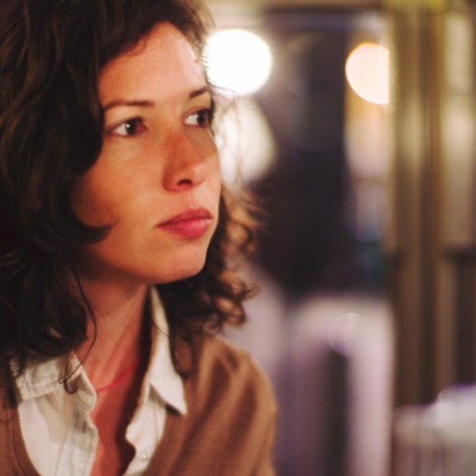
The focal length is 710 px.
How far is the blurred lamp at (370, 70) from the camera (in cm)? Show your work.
Edge pixels: (369, 42), (369, 102)
Real span ≈ 25.0 cm
Span in pixels = 102 - 42 = 60 px
Distance from the camera = focal length * real span / span in pixels = 710 * 25.0 / 60 = 295.8 cm
